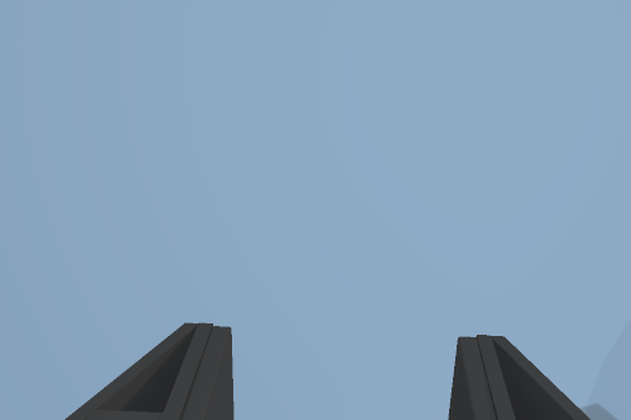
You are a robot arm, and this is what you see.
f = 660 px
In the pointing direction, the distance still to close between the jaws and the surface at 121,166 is 8.5 centimetres.
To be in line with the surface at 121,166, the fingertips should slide 5.7 centimetres left.
